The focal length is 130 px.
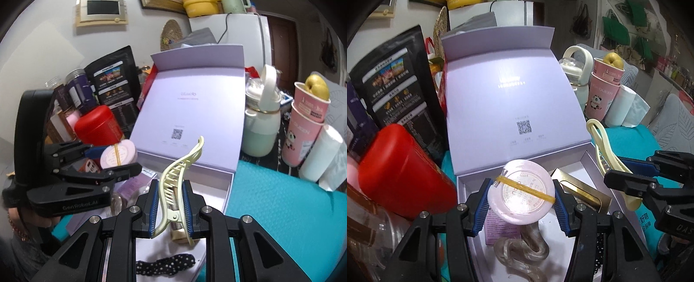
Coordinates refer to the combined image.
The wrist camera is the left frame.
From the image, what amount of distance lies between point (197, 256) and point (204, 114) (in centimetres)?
23.4

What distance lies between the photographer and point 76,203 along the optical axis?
0.272ft

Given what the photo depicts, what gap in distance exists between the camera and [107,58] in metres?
0.255

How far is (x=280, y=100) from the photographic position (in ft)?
0.557

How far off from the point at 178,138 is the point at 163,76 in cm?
18.3

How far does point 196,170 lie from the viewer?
0.219 metres

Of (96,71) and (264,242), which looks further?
(96,71)

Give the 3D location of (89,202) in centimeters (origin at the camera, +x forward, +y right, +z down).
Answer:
(9.1, -7.0, 4.6)

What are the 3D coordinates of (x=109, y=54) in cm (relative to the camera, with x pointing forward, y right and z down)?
(25.1, -15.5, -23.7)

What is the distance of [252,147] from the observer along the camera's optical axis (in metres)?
0.243

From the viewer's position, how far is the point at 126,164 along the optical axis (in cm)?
16.0

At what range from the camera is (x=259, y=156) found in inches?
9.84

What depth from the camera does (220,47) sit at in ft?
0.660

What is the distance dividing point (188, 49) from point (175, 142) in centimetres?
20.9

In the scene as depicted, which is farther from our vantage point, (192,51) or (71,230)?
(192,51)

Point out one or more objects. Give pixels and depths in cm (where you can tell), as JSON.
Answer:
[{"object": "teal cloth", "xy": [282, 206]}, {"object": "white-green kettle", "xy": [260, 123], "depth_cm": 20.1}, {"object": "white roll", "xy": [321, 154]}, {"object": "black dotted hair tie", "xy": [167, 263]}, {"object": "pear", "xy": [317, 88]}]

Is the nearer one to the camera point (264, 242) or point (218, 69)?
point (264, 242)

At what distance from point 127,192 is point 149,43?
68.1 centimetres
